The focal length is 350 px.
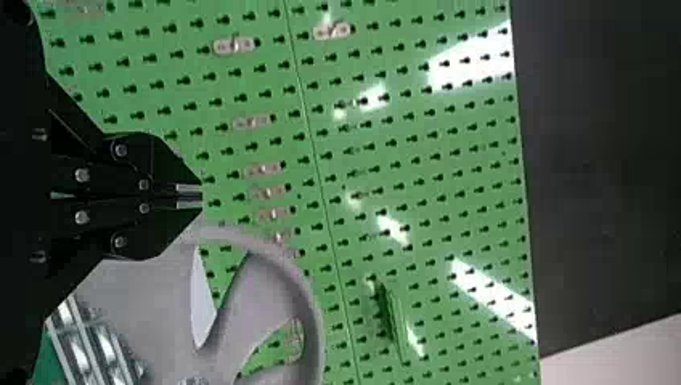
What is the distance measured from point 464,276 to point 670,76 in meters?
0.805

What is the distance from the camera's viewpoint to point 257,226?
741 mm

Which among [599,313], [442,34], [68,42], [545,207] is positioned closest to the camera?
[68,42]

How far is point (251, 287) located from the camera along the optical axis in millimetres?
328

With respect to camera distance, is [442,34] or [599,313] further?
[599,313]

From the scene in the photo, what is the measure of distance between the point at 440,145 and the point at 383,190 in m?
0.167

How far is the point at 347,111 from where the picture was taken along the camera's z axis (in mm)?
738

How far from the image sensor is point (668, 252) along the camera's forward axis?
1052 millimetres

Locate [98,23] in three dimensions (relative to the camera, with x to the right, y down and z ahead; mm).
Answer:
(-444, -317, 634)

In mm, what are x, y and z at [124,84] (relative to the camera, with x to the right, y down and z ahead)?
(-408, -211, 654)

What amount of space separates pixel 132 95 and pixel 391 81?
20.39 inches

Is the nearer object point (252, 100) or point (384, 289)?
point (252, 100)

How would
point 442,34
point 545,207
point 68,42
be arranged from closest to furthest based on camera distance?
point 68,42 → point 442,34 → point 545,207

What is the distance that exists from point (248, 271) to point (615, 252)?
1.141 meters

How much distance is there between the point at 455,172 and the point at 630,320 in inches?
32.27

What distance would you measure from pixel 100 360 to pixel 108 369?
0.85 inches

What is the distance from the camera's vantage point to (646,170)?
986 millimetres

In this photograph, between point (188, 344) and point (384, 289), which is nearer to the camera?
point (188, 344)

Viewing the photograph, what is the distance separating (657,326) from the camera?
112.1 centimetres

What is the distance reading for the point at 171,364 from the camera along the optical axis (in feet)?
0.854

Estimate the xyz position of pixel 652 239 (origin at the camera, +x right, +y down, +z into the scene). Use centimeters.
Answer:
(94.4, 13.6, 103.3)

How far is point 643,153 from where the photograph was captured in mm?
973

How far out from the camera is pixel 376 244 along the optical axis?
31.33 inches
